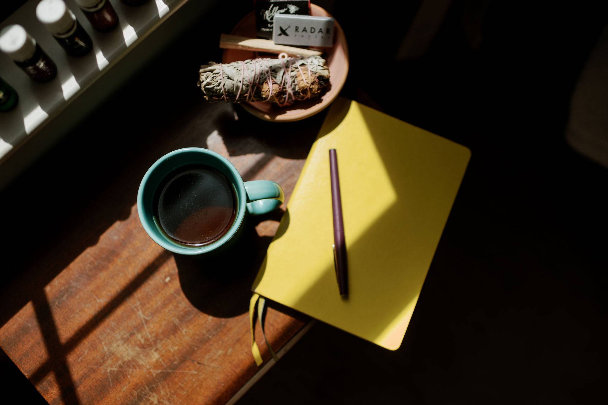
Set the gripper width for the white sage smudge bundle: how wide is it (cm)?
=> 3.9 cm
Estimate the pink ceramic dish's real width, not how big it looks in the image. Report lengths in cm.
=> 11.8 cm
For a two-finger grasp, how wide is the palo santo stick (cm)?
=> 1.1 cm
